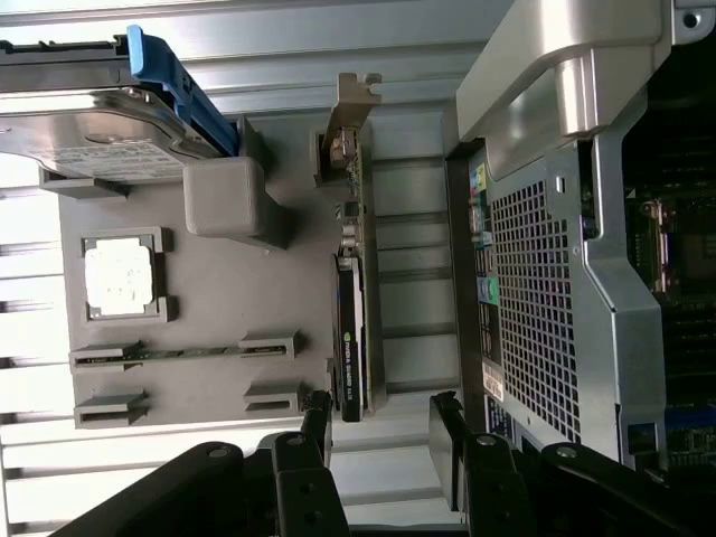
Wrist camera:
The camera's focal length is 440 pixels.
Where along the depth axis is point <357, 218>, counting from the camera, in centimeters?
Roughly 23.5 cm
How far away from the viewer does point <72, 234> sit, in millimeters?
Roughly 303 mm
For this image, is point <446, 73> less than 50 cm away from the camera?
Yes
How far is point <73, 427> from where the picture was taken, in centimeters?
Roughly 31.2 cm
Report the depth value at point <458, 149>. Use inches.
Roughly 10.7 in
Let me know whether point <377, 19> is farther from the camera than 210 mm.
Yes
